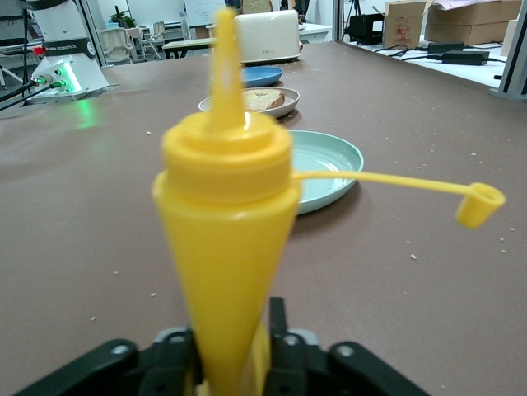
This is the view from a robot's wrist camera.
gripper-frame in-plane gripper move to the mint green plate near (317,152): 0.080 m right, 0.091 m up
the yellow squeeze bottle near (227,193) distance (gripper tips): 0.113 m
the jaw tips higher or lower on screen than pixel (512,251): lower
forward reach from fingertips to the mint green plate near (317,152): 0.257 m
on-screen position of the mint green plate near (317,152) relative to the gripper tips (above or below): above
